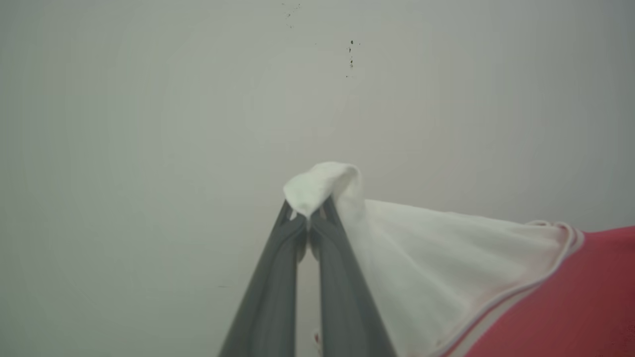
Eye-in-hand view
How far is point [226, 78] from where the picture was taken in cm?
Around 44.1 centimetres.

How far apart, point to point, are point [231, 115] and point [212, 143] in cm?
Close to 6.2 centimetres.

does the camera sit more than 100 centimetres from point [194, 105]
Yes or no?
no

